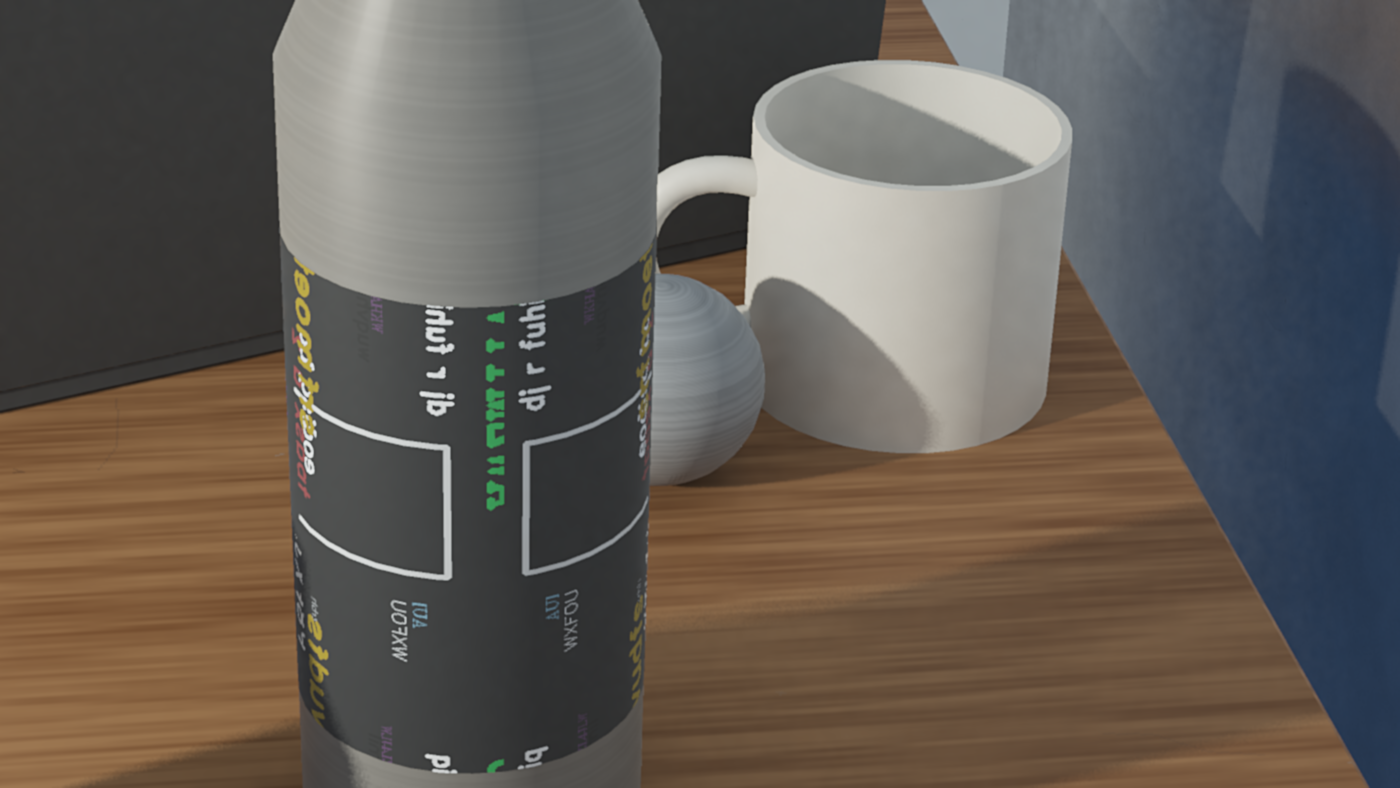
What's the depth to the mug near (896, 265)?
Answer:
about 79 cm
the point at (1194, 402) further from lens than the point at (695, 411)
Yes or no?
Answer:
yes
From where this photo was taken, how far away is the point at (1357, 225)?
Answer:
about 92 cm
